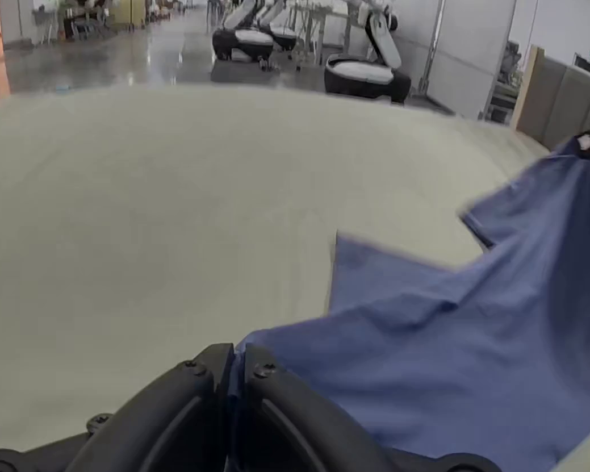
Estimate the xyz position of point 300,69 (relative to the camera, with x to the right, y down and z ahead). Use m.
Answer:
(0.113, -1.923, 3.438)

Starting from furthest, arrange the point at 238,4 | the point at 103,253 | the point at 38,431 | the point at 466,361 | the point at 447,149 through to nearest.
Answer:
the point at 238,4, the point at 447,149, the point at 103,253, the point at 466,361, the point at 38,431

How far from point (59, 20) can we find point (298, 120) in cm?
710.0

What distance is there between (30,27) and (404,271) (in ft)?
24.561

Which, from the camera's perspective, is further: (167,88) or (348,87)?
(348,87)

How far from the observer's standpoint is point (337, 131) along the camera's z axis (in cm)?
69.2

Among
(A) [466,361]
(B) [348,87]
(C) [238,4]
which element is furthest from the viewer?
(C) [238,4]

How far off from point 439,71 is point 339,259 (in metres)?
3.485

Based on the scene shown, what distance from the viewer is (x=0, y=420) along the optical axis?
149mm

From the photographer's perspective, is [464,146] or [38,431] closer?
[38,431]

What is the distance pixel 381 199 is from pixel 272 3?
4941 millimetres

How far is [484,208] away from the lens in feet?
1.652

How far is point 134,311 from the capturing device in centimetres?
26.3

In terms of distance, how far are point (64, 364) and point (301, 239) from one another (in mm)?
282

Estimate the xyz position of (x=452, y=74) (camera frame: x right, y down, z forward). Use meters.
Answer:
(1.668, -1.567, 2.796)

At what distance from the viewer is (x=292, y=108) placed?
30.59 inches

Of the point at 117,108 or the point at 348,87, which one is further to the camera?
the point at 348,87

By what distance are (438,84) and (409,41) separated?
786 millimetres

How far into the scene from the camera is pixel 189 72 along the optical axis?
2918 millimetres

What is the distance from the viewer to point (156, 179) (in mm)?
430

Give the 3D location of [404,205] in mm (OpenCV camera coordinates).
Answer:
(173, -44, 491)

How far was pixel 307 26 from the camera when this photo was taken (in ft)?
12.296

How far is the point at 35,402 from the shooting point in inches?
6.79
